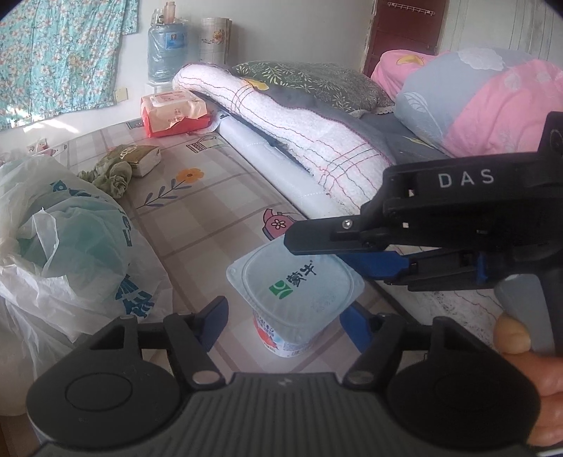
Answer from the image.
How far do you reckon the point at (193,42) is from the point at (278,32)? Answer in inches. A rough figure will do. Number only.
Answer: 29
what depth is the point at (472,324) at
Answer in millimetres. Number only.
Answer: 163
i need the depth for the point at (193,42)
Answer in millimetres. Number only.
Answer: 1243
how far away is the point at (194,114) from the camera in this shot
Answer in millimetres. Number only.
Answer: 393
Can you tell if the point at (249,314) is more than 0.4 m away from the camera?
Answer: no
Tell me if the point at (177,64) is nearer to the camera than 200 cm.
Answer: yes
